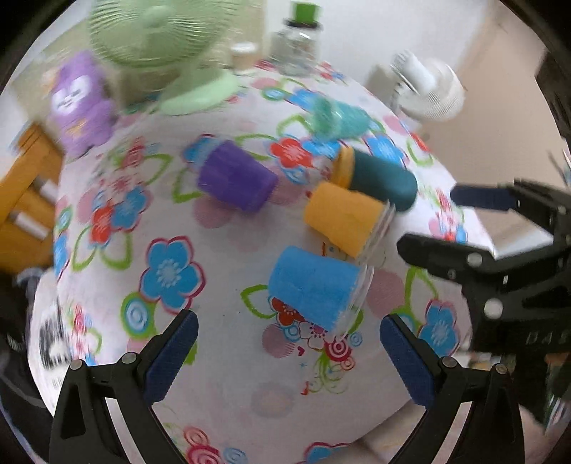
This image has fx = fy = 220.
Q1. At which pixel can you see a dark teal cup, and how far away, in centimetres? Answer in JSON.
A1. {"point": [384, 178], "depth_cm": 23.2}

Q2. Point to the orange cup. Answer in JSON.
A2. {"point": [342, 216]}

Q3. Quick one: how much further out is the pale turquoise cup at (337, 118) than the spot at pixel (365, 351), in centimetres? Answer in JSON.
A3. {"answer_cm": 3.3}

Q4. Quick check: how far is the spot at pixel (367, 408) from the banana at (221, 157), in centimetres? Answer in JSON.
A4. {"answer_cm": null}

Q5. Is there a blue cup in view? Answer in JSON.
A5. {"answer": true}

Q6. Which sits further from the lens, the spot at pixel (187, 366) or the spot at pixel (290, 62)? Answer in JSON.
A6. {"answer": "spot at pixel (290, 62)"}

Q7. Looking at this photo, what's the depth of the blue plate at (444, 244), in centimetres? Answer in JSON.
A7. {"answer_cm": null}

